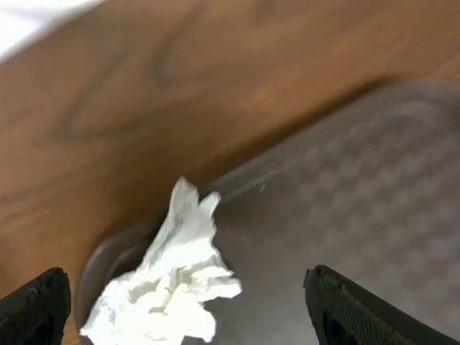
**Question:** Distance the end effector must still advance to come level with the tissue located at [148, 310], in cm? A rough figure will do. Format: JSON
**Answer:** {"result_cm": 6}

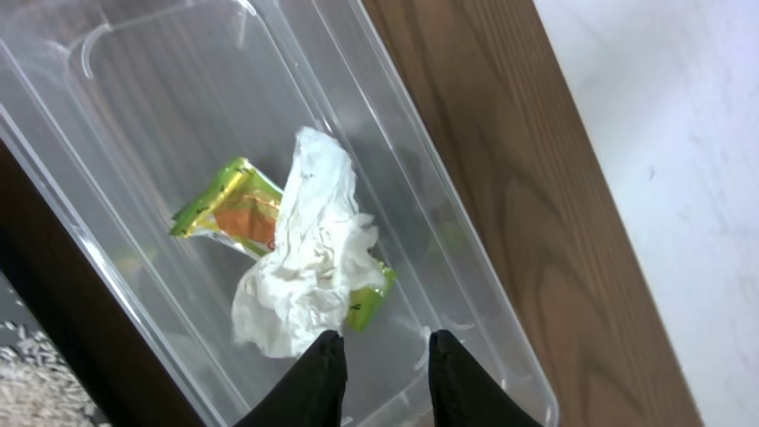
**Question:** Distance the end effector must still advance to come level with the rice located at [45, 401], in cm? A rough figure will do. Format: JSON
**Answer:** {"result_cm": 7}

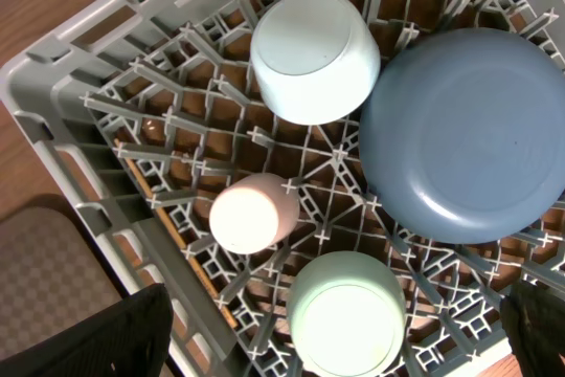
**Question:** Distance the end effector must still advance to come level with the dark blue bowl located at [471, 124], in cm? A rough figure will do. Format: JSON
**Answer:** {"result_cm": 20}

